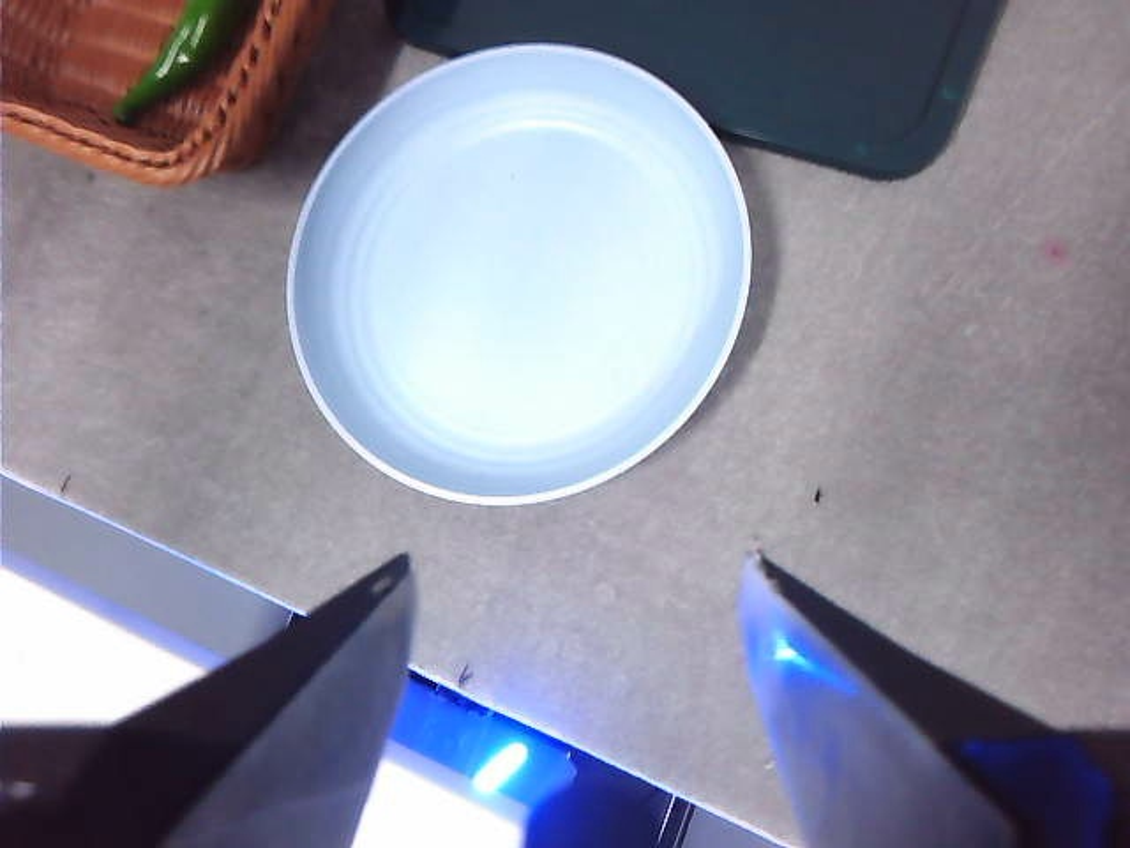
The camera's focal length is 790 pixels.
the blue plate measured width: 195mm.
